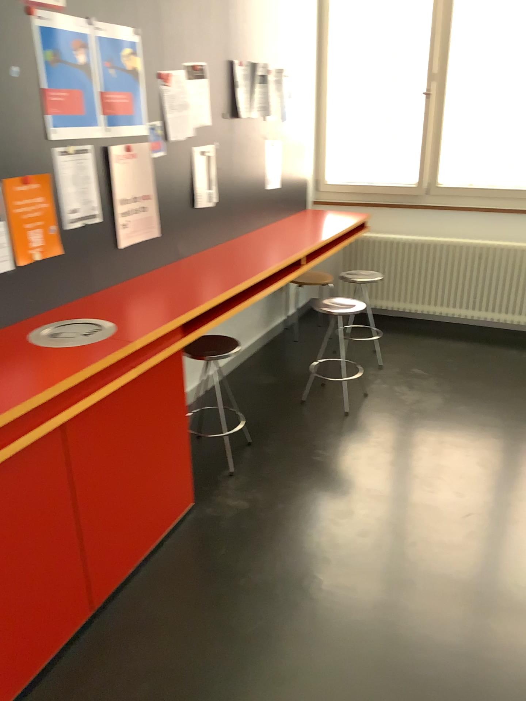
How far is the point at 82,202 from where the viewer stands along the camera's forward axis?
2.28 meters

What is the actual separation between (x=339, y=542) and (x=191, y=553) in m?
0.58

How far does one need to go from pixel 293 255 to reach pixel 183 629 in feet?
6.43

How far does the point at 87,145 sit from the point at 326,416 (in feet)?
6.13

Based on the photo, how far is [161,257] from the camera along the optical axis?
9.17 ft

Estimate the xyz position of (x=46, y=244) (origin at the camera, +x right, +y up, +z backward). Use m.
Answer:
(-0.79, 0.36, -2.14)

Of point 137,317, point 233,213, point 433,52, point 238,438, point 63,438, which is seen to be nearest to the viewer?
point 63,438

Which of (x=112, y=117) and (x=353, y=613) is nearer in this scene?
(x=353, y=613)

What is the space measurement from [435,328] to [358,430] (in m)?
1.74

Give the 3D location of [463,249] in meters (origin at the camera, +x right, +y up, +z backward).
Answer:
(1.51, 0.70, -4.38)

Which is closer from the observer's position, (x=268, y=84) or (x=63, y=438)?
(x=63, y=438)

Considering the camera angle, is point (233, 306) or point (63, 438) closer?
point (63, 438)

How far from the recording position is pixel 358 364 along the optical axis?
12.8 feet

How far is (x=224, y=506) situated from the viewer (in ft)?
8.24

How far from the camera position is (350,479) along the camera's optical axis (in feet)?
8.83

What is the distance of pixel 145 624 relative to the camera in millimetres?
1929

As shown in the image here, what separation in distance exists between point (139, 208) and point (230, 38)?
3.92ft

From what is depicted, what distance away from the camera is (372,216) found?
15.1 feet

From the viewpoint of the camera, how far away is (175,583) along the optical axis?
210 centimetres

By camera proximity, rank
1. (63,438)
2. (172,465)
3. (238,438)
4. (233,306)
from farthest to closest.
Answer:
(238,438) > (233,306) > (172,465) > (63,438)

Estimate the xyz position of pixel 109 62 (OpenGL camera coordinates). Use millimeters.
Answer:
(-600, 1104, -2297)

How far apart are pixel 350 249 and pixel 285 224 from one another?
1.04 m

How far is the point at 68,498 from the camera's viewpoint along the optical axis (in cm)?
174
